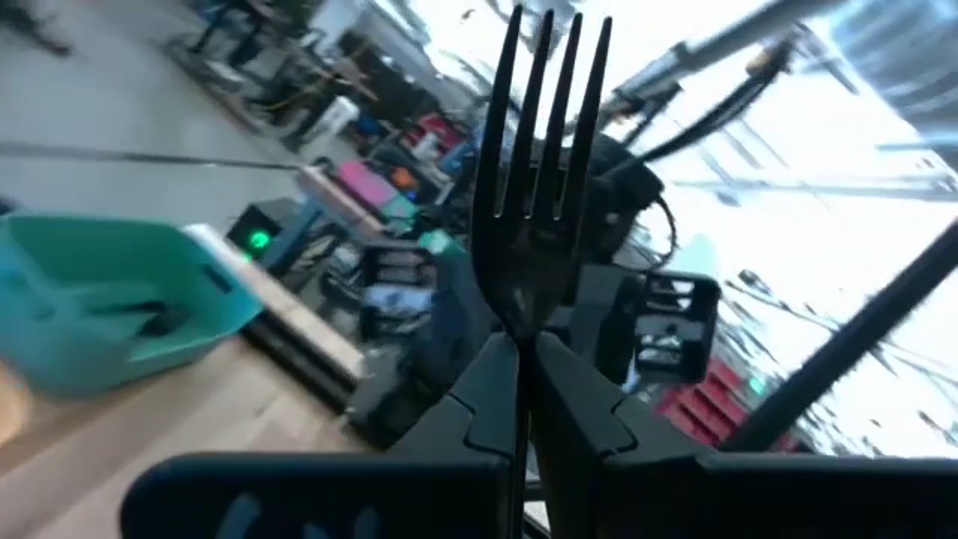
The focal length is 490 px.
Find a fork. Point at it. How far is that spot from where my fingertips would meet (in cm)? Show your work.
Where the fingertips would meet: at (527, 359), depth ≈ 11.0 cm
Fork: at (527, 207), depth ≈ 10.3 cm
Ahead = object depth - fingertip depth = 10.3 - 11.0 = -0.7 cm
Right of the fingertips ≈ 0.0 cm
Down from the fingertips ≈ -3.3 cm
Distance = sqrt(ahead^2 + right^2 + down^2) = sqrt((-0.7)^2 + 0.0^2 + (-3.3)^2) = 3.4 cm
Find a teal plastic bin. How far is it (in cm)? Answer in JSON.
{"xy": [84, 264], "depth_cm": 45.3}
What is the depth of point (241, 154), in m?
4.167
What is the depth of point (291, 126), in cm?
489.4
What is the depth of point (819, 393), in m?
0.591
